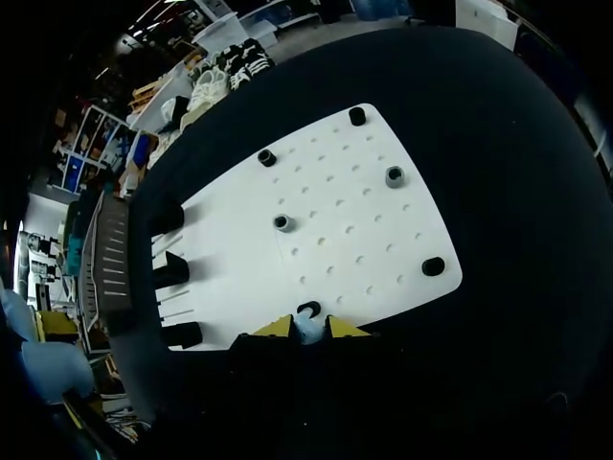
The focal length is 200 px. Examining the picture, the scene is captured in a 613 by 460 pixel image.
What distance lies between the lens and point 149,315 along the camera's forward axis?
0.210 meters

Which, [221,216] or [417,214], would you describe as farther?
[221,216]

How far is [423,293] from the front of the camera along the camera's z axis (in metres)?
0.106

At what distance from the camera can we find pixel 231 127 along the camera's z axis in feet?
0.666

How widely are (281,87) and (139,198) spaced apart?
12.83 inches

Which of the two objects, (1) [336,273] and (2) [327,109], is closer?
(1) [336,273]

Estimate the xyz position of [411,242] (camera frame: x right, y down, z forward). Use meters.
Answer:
(0.062, 0.001, 0.113)

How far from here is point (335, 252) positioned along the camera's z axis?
128 millimetres

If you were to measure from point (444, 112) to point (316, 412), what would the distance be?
273mm

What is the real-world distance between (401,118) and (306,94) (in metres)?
0.104

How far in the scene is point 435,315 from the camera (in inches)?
4.18

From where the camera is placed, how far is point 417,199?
11.6cm

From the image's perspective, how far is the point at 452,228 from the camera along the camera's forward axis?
0.363 ft

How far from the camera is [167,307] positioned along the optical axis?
183 millimetres

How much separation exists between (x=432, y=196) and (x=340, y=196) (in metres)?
0.065

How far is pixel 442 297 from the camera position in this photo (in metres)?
0.106

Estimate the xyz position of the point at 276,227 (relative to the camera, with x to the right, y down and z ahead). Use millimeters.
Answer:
(-23, -9, 134)

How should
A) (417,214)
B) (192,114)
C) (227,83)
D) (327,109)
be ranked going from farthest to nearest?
(227,83) → (192,114) → (327,109) → (417,214)

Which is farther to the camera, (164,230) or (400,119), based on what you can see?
(164,230)

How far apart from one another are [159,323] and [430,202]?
322 millimetres

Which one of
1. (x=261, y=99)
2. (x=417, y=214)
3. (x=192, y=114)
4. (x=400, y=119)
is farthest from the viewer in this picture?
(x=192, y=114)

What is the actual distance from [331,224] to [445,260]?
0.078 metres

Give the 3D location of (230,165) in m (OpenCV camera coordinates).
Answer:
(-0.084, -0.078, 0.188)
